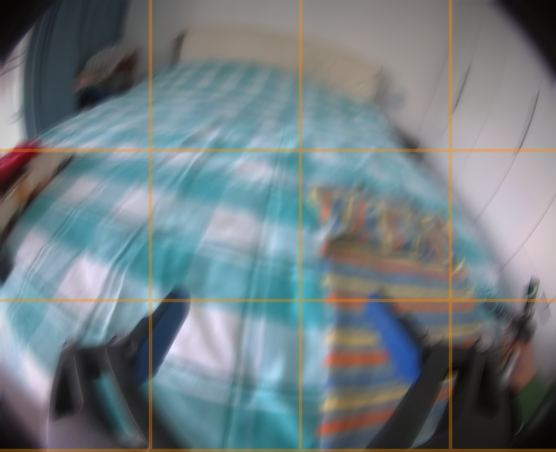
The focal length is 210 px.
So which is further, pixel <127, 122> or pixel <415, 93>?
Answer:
pixel <415, 93>
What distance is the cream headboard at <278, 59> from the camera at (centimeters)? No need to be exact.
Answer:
124 cm
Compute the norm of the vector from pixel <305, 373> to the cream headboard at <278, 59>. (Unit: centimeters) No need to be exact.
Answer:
177 cm
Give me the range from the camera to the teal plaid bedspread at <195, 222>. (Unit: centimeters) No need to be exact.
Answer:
31 cm
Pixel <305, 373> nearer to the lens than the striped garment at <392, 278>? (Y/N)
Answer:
Y
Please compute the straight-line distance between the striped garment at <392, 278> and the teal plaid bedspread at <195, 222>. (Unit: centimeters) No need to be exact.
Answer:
33 cm
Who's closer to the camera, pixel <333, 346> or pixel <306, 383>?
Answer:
pixel <306, 383>
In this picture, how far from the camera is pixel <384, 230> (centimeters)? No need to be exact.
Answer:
39 cm
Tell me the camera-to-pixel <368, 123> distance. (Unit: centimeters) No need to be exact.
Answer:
115 cm
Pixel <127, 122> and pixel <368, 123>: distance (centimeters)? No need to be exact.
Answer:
130 cm
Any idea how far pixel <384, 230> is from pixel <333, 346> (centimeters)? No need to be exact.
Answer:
27 cm
